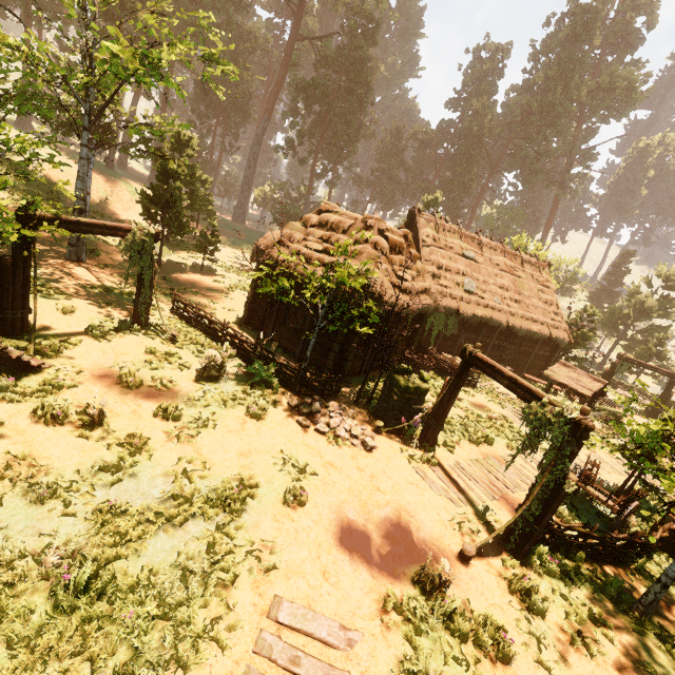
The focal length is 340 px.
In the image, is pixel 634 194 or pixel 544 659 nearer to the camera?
pixel 544 659

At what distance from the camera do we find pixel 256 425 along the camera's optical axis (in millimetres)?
9148

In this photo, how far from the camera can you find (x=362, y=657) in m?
4.80

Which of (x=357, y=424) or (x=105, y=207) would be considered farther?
(x=105, y=207)

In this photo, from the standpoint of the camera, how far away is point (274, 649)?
4.59 m

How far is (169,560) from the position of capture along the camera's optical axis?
523cm

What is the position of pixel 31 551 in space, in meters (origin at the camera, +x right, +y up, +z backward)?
(-4.26, -2.97, -4.69)

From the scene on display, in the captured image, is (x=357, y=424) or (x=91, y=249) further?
(x=91, y=249)

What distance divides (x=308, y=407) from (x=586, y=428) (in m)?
6.95

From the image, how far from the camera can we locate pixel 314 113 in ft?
155

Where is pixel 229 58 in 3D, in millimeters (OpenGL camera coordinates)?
(-14274, 36834, -44562)

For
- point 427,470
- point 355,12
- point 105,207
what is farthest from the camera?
point 355,12

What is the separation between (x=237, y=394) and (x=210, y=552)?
501 centimetres

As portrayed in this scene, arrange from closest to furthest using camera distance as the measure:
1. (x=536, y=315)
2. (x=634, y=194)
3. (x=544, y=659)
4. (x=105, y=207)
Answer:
1. (x=544, y=659)
2. (x=536, y=315)
3. (x=105, y=207)
4. (x=634, y=194)

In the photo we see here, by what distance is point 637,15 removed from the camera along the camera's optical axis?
51062 mm

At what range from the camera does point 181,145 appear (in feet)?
86.0

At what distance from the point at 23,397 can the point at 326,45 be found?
51.9 metres

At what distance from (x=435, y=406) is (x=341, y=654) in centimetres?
722

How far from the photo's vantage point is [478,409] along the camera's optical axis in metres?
15.3

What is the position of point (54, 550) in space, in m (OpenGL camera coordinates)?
(-4.00, -3.00, -4.77)

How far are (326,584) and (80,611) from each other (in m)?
3.46

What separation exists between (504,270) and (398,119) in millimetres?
62132

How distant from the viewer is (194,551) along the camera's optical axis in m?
5.42
